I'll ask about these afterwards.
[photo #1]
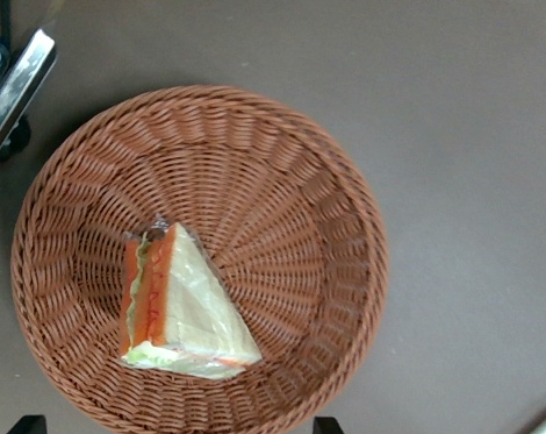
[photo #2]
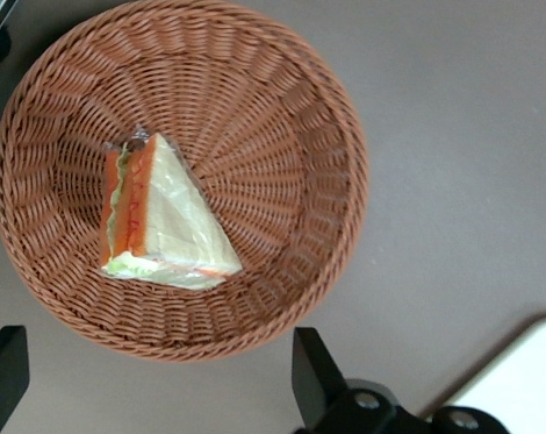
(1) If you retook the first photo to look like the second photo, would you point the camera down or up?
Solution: Down.
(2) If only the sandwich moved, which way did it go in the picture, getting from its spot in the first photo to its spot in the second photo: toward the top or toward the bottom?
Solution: Toward the top.
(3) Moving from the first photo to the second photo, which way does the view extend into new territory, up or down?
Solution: Down.
